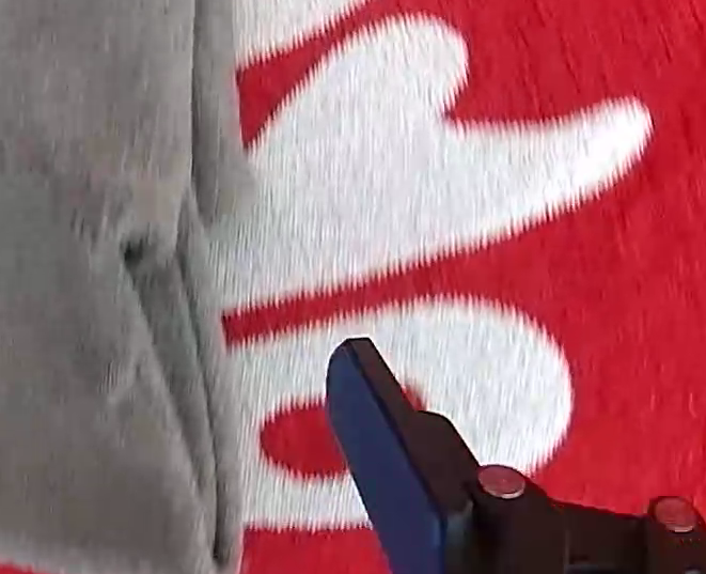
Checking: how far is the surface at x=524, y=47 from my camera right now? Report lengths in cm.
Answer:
approx. 16.1 centimetres
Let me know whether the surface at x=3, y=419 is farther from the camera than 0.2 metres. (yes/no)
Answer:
no
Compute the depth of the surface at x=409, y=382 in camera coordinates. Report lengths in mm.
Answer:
approx. 172 millimetres
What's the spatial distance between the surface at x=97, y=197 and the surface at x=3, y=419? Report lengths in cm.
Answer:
approx. 6.8 centimetres
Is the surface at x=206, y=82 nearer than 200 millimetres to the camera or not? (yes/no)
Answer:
yes
